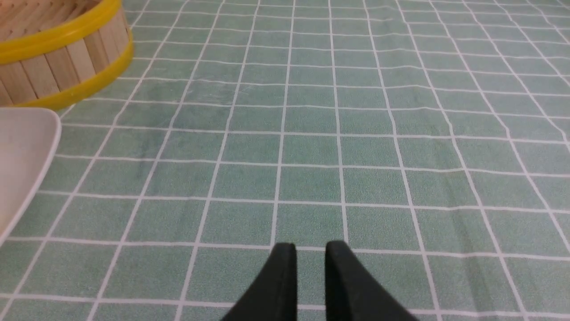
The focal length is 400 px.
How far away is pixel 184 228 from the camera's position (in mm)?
266

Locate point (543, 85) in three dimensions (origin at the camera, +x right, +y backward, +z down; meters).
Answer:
(0.239, -0.388, -0.078)

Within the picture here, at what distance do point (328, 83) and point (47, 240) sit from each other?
269mm

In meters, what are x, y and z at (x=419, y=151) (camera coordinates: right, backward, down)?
(0.099, -0.319, -0.013)

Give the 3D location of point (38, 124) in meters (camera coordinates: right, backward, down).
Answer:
(-0.201, -0.319, -0.034)

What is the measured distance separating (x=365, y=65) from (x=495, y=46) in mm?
152

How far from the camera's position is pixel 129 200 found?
284 millimetres

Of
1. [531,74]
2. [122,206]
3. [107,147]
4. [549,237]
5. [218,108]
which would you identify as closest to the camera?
[549,237]

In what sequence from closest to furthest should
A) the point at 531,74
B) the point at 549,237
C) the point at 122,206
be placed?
the point at 549,237
the point at 122,206
the point at 531,74

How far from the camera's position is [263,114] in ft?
1.180

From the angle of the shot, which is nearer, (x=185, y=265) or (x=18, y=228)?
(x=185, y=265)

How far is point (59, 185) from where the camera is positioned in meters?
0.296

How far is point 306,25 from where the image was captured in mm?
497

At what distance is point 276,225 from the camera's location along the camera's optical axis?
0.266 meters

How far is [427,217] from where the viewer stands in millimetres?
269

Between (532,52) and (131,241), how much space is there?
43.6 centimetres

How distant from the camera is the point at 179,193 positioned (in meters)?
0.289

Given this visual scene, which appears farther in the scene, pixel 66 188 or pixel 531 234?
pixel 66 188

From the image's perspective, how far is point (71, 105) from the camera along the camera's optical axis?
0.372 m

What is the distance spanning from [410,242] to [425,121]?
13.4cm

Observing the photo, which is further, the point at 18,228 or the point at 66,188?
the point at 66,188

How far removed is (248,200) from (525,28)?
0.410 metres

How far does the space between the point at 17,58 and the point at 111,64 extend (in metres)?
0.083
